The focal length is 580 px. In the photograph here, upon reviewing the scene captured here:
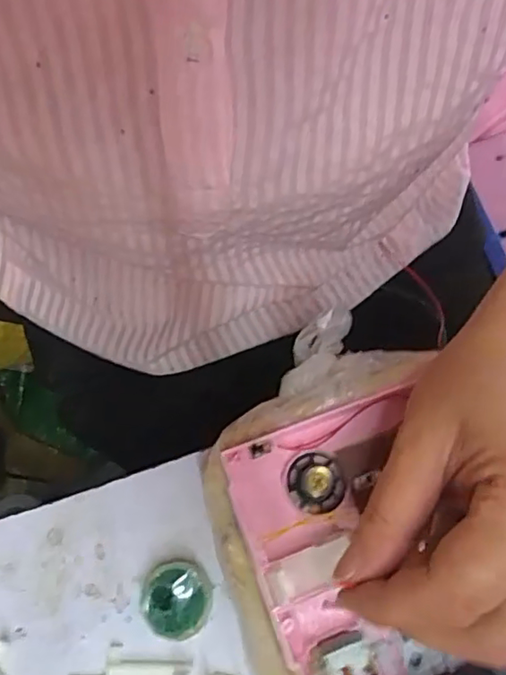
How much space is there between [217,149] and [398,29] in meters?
0.084

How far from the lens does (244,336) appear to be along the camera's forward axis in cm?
38.7

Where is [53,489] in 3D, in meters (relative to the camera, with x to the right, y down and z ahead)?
(-0.315, 0.240, 0.916)

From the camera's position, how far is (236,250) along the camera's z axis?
0.325 metres

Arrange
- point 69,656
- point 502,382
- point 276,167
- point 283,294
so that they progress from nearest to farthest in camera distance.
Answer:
point 502,382 < point 276,167 < point 69,656 < point 283,294

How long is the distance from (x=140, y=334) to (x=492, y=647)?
26.3cm

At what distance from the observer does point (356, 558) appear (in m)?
0.197

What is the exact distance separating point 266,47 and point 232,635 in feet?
0.862

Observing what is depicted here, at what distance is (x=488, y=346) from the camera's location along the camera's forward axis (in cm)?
20.7

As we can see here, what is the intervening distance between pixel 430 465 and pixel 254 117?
148 mm

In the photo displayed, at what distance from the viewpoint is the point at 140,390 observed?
1.595 feet

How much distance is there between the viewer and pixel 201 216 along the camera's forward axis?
0.883 feet

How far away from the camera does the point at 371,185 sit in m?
0.284

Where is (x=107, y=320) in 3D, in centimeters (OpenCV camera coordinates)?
(-9.4, -1.1, 37.7)

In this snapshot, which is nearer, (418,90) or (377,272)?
(418,90)

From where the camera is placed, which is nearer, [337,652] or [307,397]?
[337,652]

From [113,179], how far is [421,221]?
24.0 cm

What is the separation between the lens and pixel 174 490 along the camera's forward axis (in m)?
0.309

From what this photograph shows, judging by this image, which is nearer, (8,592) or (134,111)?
(134,111)

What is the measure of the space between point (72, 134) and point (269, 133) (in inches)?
3.06

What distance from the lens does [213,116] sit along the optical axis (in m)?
0.230

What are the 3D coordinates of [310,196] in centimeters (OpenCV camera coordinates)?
(2.7, -6.6, 27.2)

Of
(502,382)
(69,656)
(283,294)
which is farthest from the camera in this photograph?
(283,294)
